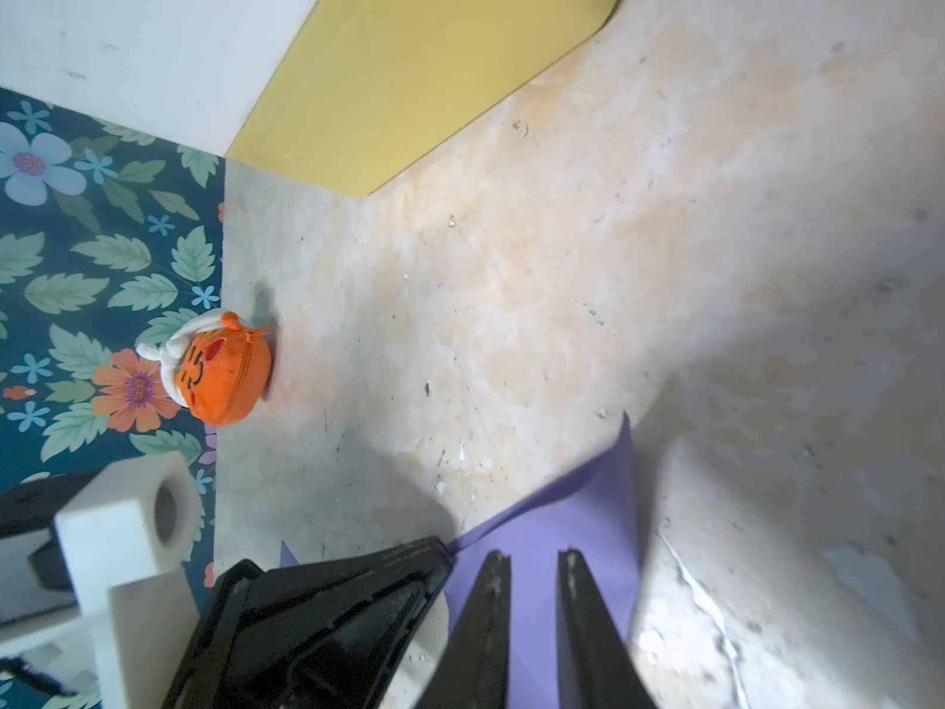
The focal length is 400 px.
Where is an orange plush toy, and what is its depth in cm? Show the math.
Location: (214, 360)
Endpoints: (193, 319), (241, 419)
Span in the image = sqrt((241 - 193)^2 + (419 - 319)^2) = 111 px
True span: about 9.5 cm
Depth = focal length * true span / span in the image = 400 * 9.5 / 111 = 34.2 cm
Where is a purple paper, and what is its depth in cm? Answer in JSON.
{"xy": [580, 515], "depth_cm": 14.2}
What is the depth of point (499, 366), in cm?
17.3
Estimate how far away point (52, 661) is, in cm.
13.1
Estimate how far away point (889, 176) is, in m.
0.091
